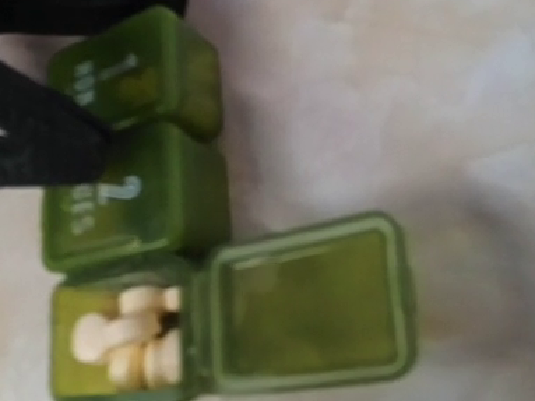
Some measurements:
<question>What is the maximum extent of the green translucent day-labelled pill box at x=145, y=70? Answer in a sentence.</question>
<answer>Measured end to end, the green translucent day-labelled pill box at x=145, y=70 is approximately 1.7 inches.</answer>
